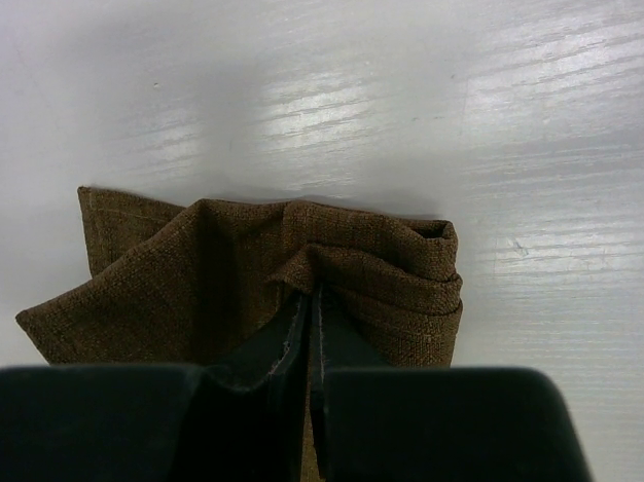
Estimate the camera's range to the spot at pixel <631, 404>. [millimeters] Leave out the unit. 144
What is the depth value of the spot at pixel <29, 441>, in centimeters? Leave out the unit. 3.1
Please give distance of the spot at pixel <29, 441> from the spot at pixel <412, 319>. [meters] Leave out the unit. 0.112
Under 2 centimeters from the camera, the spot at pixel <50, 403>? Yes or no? No
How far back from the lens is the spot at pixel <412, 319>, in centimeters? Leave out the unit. 13.0
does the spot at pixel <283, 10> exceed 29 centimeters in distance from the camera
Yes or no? No
